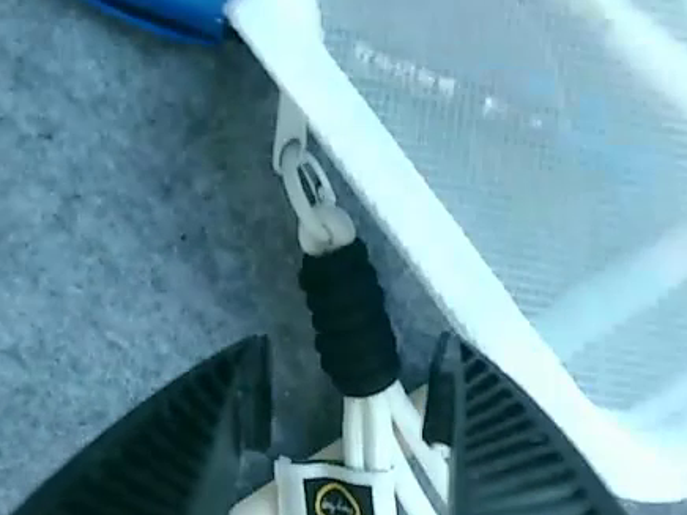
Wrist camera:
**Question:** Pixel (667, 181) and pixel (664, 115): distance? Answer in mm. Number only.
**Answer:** 16

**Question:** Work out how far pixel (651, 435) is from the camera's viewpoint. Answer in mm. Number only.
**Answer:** 182

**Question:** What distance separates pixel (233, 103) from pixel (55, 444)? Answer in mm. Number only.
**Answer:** 95

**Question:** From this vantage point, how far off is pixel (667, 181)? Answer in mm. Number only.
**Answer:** 169

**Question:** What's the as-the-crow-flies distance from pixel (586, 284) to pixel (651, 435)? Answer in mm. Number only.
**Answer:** 43

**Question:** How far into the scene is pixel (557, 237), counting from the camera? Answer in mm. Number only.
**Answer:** 171

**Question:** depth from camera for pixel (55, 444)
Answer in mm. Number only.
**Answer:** 176

